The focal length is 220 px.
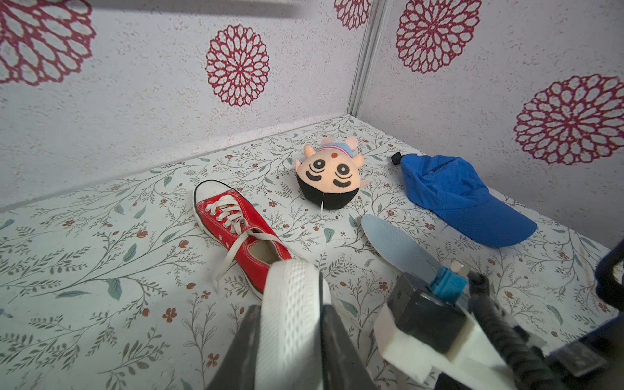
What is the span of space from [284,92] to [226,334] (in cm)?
59.1

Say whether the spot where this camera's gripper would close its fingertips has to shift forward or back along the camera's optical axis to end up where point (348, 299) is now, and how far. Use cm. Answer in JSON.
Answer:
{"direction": "forward", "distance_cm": 21.2}

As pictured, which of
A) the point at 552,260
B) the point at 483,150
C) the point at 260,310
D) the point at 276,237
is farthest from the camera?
the point at 483,150

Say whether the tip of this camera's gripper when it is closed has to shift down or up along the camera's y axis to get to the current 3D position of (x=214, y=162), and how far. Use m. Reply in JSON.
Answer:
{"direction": "up", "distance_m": 0.120}

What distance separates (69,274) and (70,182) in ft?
0.732

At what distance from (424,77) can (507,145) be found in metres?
0.280

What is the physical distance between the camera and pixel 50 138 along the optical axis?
0.381 m

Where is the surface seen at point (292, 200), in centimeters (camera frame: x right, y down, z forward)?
(-1.0, 1.4, 45.7)

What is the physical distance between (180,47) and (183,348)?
495 mm

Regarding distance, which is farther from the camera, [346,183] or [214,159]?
[214,159]

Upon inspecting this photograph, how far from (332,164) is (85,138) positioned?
0.469m

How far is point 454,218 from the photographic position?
44.7 cm

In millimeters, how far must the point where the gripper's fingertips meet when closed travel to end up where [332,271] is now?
262

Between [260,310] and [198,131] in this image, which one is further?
[198,131]

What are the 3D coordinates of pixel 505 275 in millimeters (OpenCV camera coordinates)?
(359, 132, 375)

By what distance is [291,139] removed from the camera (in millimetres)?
654

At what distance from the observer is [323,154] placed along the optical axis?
1.399ft

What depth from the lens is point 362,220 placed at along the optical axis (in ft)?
1.340

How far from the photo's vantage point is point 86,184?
431mm

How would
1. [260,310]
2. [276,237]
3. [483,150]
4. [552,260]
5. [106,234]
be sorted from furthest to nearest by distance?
1. [483,150]
2. [552,260]
3. [106,234]
4. [276,237]
5. [260,310]

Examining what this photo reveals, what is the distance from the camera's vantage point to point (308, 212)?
43.5cm

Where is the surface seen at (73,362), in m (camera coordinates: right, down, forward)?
(-0.237, 0.170, 0.232)

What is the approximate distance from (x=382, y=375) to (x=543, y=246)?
17.56 inches

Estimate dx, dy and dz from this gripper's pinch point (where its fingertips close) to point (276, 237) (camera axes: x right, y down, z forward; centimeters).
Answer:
(-3.1, 1.0, 22.1)

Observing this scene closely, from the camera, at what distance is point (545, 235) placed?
1.488 feet

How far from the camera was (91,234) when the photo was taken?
0.345m

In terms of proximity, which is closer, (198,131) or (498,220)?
(498,220)
